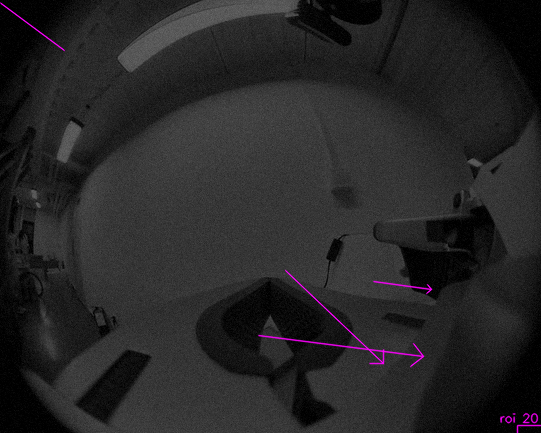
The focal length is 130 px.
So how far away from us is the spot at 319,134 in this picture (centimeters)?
55.5
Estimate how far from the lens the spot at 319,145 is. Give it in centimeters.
54.5
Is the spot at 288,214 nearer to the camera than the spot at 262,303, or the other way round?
spot at 262,303
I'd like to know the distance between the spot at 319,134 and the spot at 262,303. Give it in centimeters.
71.0
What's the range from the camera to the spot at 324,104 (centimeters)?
59.0
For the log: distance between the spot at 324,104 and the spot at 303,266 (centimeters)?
90.2
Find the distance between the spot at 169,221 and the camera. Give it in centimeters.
55.6
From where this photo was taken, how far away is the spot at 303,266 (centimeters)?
46.6
